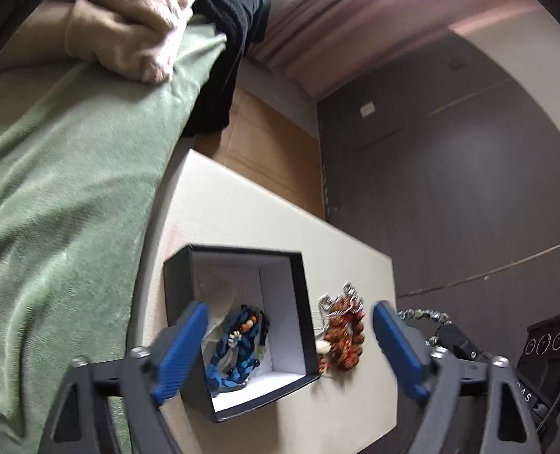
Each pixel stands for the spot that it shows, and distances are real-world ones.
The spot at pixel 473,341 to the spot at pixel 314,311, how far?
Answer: around 62.7 centimetres
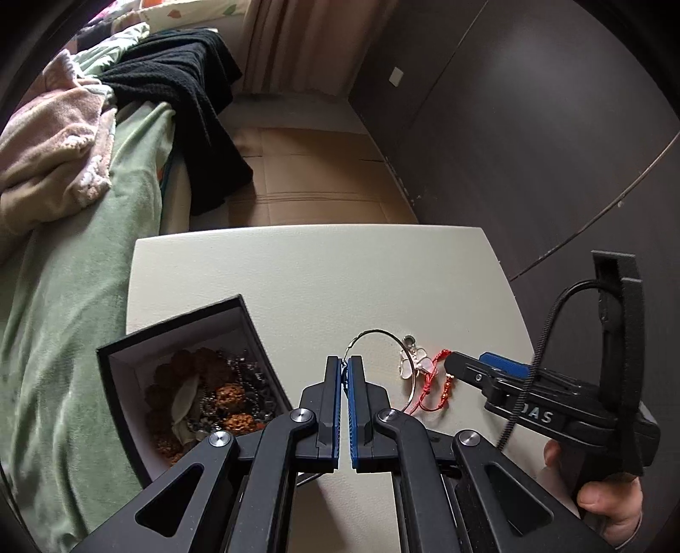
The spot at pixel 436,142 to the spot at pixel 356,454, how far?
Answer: around 100.1 centimetres
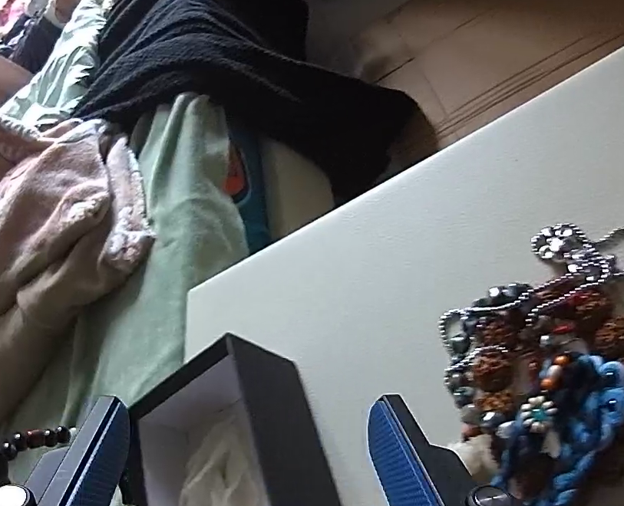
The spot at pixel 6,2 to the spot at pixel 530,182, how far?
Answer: around 268.0 centimetres
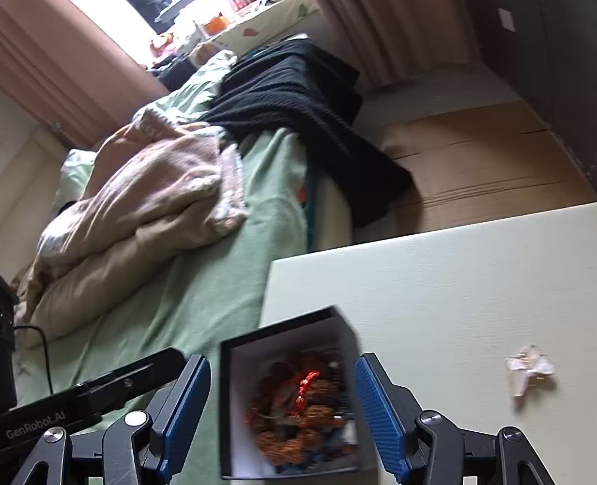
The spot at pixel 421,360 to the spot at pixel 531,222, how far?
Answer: around 16.8 centimetres
